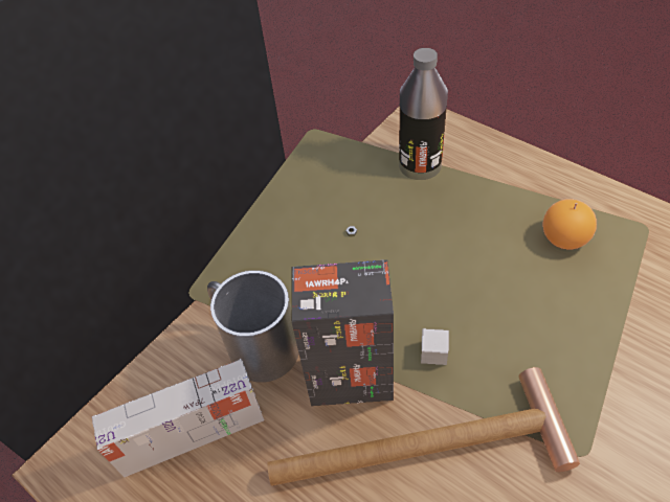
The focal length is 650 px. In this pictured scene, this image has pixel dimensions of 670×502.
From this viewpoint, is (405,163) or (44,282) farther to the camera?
(44,282)

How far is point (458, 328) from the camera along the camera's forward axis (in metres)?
0.80

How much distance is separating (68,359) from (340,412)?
0.71 meters

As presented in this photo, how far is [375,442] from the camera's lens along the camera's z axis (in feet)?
2.27

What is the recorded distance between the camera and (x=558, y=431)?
2.234 feet

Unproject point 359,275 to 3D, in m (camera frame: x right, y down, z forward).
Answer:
(0.024, 0.024, 0.626)

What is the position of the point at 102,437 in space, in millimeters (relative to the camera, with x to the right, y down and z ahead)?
(-235, 188, 653)

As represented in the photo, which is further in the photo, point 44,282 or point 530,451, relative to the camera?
point 44,282

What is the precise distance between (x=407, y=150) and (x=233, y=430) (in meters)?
0.45

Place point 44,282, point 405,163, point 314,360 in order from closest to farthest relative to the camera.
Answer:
point 314,360, point 405,163, point 44,282

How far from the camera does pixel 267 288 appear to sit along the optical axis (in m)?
0.76

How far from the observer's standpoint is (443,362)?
762mm

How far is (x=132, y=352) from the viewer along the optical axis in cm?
138.3

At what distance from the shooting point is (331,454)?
2.246 feet

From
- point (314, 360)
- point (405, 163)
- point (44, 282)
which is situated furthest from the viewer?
point (44, 282)

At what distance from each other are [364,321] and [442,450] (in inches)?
7.50

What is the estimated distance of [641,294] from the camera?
2.652 feet

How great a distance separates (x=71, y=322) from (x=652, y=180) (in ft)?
4.93

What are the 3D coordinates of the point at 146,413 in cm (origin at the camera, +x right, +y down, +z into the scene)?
(-19.4, 16.7, 66.6)

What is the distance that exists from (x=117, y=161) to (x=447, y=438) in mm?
732

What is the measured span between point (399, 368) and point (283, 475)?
0.609ft

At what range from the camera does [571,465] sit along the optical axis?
0.67 metres
